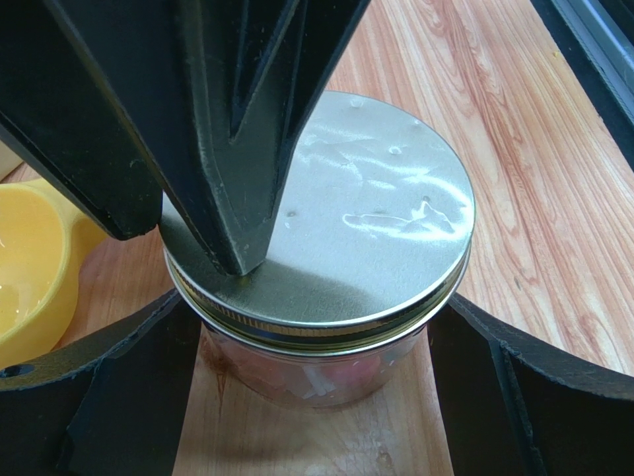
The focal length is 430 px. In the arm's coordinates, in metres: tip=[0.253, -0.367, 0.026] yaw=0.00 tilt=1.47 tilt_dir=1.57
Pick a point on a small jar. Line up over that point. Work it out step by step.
Small jar: at (316, 321)
Going straight down, the gripper lands at: (315, 296)
Error right in the image ≈ 0.000 m
Error up in the image ≈ -0.032 m
Image right, in the arm's axes = (cos(yaw), sin(yaw)) = (cos(0.00), sin(0.00)) = (1.000, 0.000)
Image up, in the arm's axes = (-sin(yaw), cos(yaw)) = (0.000, 1.000)
Move = error right * image right + error up * image up = 0.000 * (1.000, 0.000) + (-0.032) * (0.000, 1.000) = (0.000, -0.032) m
Goal = tip + move = (0.253, -0.367) + (0.000, -0.032) = (0.253, -0.399) m
Length of the move = sqrt(0.000^2 + (-0.032)^2) = 0.032 m
Lined up to begin with (within 0.02 m)? 0.032 >= 0.02, so no
